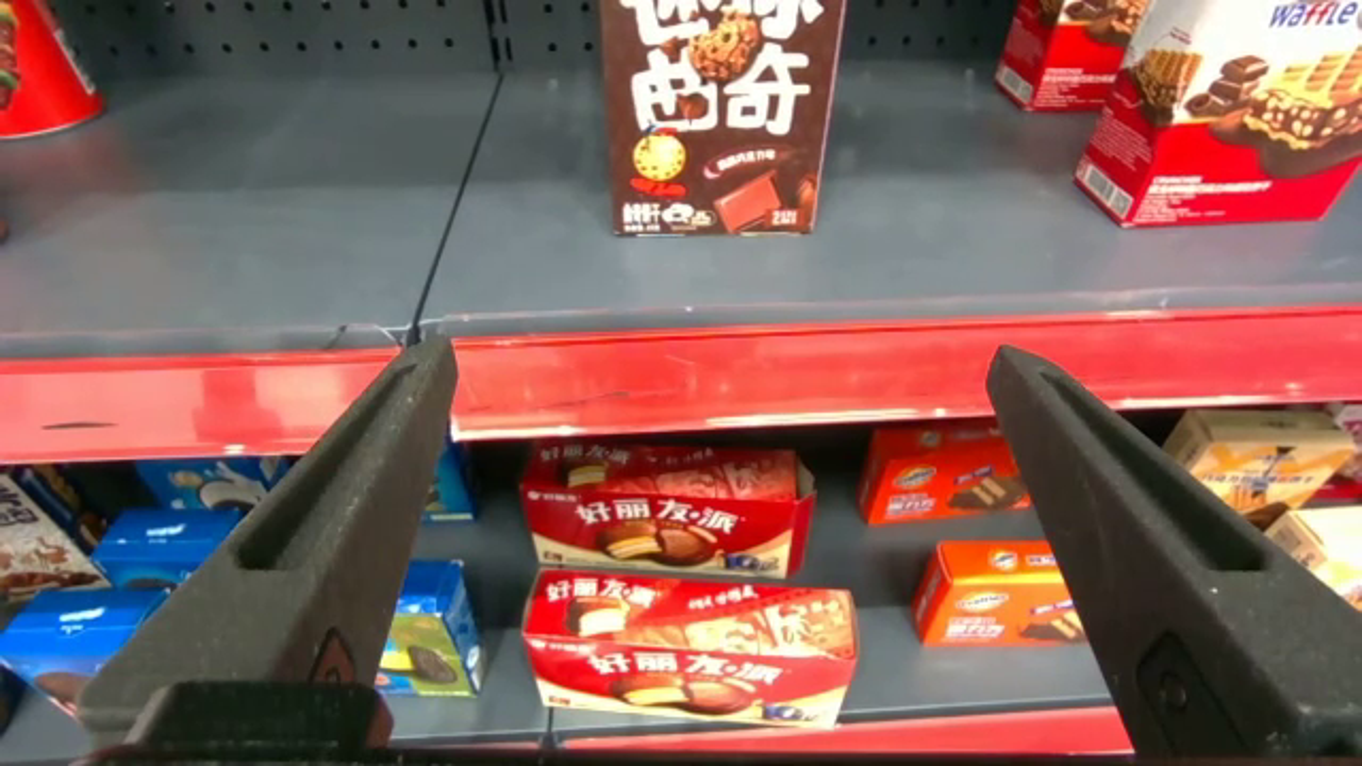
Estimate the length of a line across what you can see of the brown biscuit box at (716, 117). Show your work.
Physical size ≈ 9.0 cm
Endpoints: (607, 117), (828, 117)
Apparent size = 828 − 607 = 221 px
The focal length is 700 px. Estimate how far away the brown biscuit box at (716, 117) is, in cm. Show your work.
Distance from the camera = focal length × physical size ÷ apparent size = 700 × 9.0 ÷ 221 = 28.5 cm
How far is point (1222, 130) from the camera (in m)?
0.295
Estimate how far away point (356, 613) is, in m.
0.083
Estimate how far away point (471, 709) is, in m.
0.582
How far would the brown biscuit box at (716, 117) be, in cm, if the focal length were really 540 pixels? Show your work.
Distance from the camera = focal length × physical size ÷ apparent size = 540 × 9.0 ÷ 221 = 22.0 cm
